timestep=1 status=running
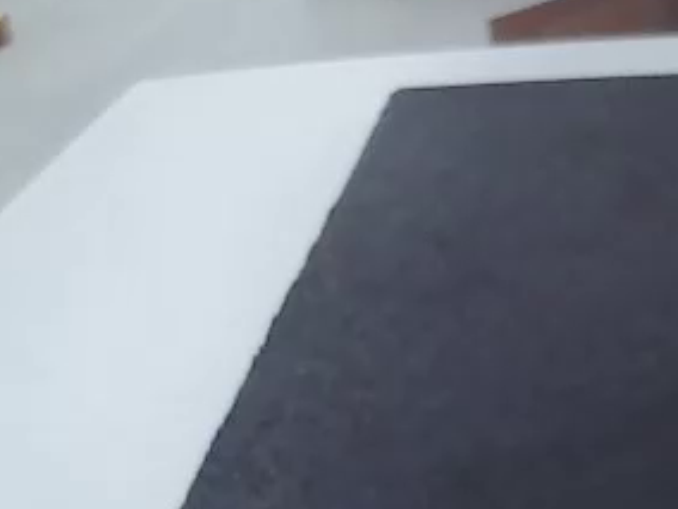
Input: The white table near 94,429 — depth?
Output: Roughly 0.582 meters.
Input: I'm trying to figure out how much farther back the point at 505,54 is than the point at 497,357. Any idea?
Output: Something like 0.463 meters.
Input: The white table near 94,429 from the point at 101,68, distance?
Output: It's about 3.653 meters.
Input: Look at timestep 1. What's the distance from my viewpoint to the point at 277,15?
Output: Estimated at 4.375 meters.
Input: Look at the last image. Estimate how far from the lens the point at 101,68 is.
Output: I'd say 4.111 meters.
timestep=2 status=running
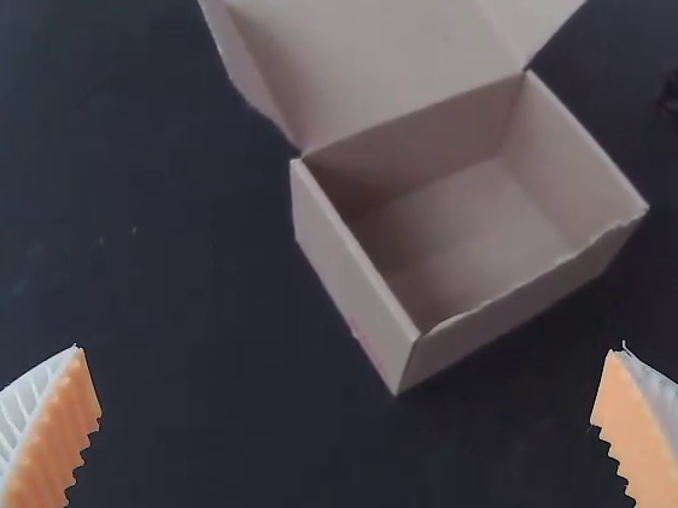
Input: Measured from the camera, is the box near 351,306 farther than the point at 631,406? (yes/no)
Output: yes
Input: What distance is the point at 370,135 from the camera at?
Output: About 0.389 meters from the camera.
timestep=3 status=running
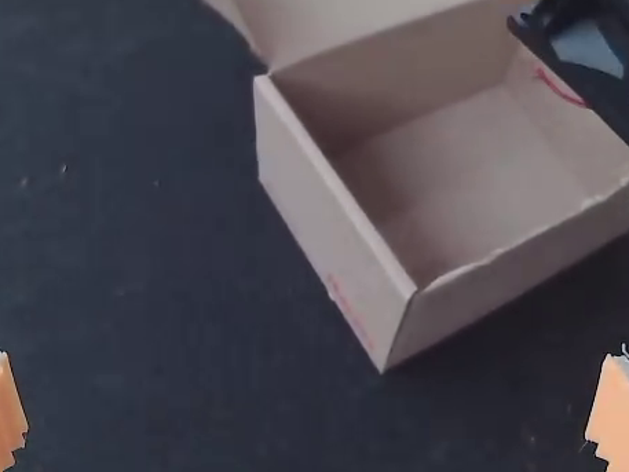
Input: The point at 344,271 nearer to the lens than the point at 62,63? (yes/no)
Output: yes
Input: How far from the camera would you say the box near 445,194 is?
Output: It's roughly 0.417 meters from the lens.
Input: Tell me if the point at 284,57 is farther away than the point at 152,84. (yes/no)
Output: no
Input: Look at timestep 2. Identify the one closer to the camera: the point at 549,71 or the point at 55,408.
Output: That would be the point at 55,408.
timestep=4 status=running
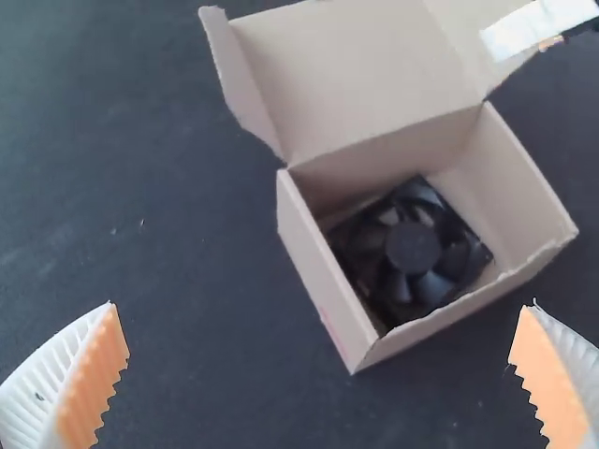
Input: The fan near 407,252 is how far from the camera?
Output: Depth: 0.367 meters.
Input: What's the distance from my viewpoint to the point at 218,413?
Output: It's roughly 0.339 meters from the lens.
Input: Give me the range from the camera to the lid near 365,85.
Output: Close to 0.356 meters.
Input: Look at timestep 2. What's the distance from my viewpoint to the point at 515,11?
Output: About 0.399 meters.
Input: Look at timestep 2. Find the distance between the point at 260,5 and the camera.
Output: Roughly 0.400 meters from the viewpoint.
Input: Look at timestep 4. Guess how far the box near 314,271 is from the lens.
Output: Its depth is about 0.347 meters.
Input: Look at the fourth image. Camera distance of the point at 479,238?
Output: I'd estimate 0.423 meters.
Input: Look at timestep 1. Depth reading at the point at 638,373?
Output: It's roughly 0.549 meters from the lens.
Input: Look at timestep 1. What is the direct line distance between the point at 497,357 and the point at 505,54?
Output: I'd say 0.511 meters.
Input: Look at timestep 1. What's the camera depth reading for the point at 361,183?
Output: Close to 0.810 meters.
